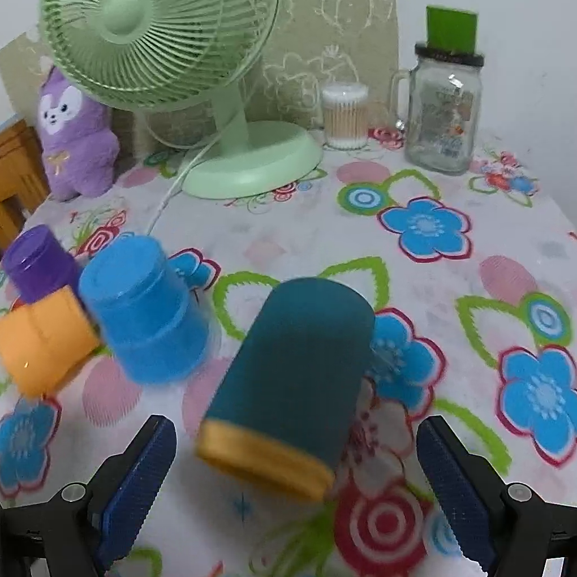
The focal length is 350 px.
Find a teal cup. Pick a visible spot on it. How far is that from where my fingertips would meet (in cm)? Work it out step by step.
Where the fingertips would meet: pixel (298, 423), depth ≈ 12.9 cm
Teal cup: pixel (293, 381), depth ≈ 14.7 cm
Forward = object depth − fingertip depth = 14.7 − 12.9 = 1.8 cm
Right of the fingertips ≈ -0.2 cm
Down from the fingertips ≈ -1.3 cm
Total distance = √(forward² + right² + down²) = √(1.8² + (-0.2)² + (-1.3)²) = 2.2 cm
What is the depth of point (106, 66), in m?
0.195
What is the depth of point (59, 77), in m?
0.298
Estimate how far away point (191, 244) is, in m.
0.299
